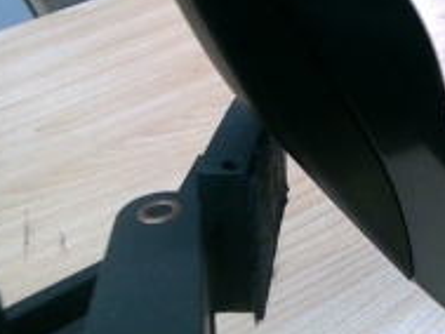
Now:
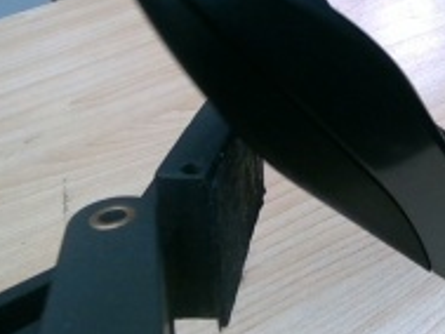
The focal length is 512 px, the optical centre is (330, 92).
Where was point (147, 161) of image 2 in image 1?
[112, 189]
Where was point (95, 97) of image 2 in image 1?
[60, 123]
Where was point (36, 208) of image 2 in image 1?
out of view
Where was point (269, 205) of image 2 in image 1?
hidden
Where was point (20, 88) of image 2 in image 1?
out of view
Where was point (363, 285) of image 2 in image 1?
[327, 316]
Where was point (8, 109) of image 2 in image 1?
out of view
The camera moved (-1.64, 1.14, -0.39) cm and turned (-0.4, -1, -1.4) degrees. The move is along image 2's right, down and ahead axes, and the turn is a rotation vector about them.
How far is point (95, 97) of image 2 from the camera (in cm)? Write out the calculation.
Match in image 1: (60, 123)
Lens distortion: small
Without the rotation = (60, 123) rotated by (0.4, 1, 1.4) degrees = (71, 113)
Shift in x = 71 - 95 = -24 px
Pixels from centre = 71 - 330 = -259 px
Depth = (focal length · move right - pixels from centre · move ahead) / shift = (512 · (-1.64) - (-259) · (-0.39)) / (-24) = (-839.68 - 101.01) / (-24) = -940.69 / (-24) = 39.2 cm
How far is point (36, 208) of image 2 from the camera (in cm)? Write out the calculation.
Match in image 1: out of view, so can't triangulate
Depth ≈ 30.9 cm
